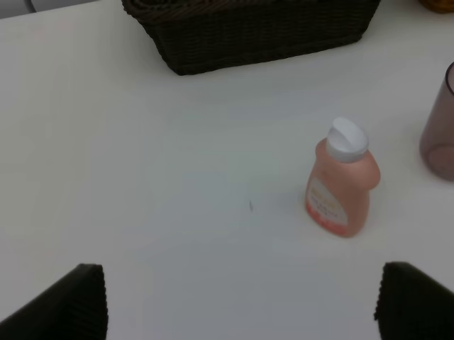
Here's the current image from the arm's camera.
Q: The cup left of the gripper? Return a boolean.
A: false
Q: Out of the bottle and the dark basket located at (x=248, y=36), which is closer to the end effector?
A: the bottle
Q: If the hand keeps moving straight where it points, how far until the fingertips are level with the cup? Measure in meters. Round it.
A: approx. 0.24 m
